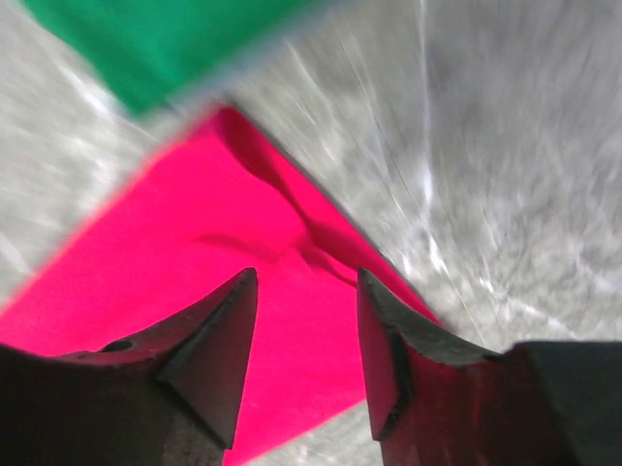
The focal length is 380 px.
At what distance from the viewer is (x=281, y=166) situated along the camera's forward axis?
0.20 m

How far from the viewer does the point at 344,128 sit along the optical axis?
0.19m

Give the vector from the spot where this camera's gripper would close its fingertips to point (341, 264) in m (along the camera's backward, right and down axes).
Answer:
(-0.065, 0.018, 0.000)

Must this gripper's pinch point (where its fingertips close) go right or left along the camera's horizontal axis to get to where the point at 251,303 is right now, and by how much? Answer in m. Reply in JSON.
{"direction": "left", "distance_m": 0.019}

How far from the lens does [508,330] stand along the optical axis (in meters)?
0.22

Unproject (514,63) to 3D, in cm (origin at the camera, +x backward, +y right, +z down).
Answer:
(-16.8, 8.7, -7.4)

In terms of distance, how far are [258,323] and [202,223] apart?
7.1 cm

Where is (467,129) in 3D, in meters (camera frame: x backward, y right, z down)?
(-0.181, 0.071, -0.048)

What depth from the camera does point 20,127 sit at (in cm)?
21.3

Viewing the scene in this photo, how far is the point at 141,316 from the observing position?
0.24m

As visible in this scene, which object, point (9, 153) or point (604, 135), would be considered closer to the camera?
point (604, 135)

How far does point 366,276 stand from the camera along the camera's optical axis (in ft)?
0.44

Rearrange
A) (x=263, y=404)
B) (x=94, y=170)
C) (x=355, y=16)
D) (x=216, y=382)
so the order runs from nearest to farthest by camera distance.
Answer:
1. (x=216, y=382)
2. (x=355, y=16)
3. (x=94, y=170)
4. (x=263, y=404)

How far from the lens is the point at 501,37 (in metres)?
0.17

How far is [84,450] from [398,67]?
0.18 metres

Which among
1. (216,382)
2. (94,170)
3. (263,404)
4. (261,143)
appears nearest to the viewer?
(216,382)

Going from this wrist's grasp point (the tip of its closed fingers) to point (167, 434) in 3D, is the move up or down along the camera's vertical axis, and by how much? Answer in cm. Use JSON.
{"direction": "down", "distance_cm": 1.8}

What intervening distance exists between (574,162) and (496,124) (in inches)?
1.65

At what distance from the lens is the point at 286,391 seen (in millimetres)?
255

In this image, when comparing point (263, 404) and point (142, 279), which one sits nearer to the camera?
point (142, 279)

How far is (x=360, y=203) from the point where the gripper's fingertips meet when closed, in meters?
0.07

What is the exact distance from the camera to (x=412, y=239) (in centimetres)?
20.5

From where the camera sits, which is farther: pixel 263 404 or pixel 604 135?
pixel 263 404

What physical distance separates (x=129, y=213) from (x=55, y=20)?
0.12 m

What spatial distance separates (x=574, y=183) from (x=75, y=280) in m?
0.29

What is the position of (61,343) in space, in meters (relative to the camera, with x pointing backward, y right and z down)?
(-0.263, -0.179, 0.078)

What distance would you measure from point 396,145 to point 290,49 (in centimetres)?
6.8
